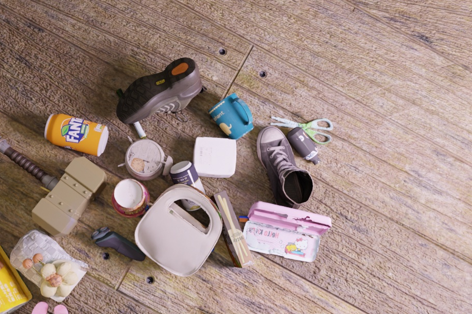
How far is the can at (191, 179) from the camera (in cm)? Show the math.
Edge pixels: (178, 162), (198, 209)
Real size parallel to the image plane ≈ 12.7 cm
Size in pixels = √((198 − 178)² + (209 − 162)²) = 51 px
Focal length ≈ 470 px
Distance from the camera = focal length × real size ÷ size in pixels = 470 × 12.7 ÷ 51 = 117.0 cm
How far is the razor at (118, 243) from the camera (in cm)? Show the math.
Edge pixels: (94, 231), (143, 260)
Real size parallel to the image plane ≈ 14.1 cm
Size in pixels = √((143 − 94)² + (260 − 231)²) = 57 px
Distance from the camera = focal length × real size ÷ size in pixels = 470 × 14.1 ÷ 57 = 116.3 cm
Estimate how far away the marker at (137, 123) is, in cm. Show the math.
Edge pixels: (117, 89), (144, 138)
Real size parallel to the image plane ≈ 14.5 cm
Size in pixels = √((144 − 117)² + (138 − 89)²) = 56 px
Distance from the camera = focal length × real size ÷ size in pixels = 470 × 14.5 ÷ 56 = 121.7 cm
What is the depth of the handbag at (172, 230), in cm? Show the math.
Edge pixels: (206, 196), (155, 263)
Real size parallel to the image plane ≈ 20.4 cm
Size in pixels = √((206 − 155)² + (263 − 196)²) = 84 px
Distance from the camera = focal length × real size ÷ size in pixels = 470 × 20.4 ÷ 84 = 114.1 cm
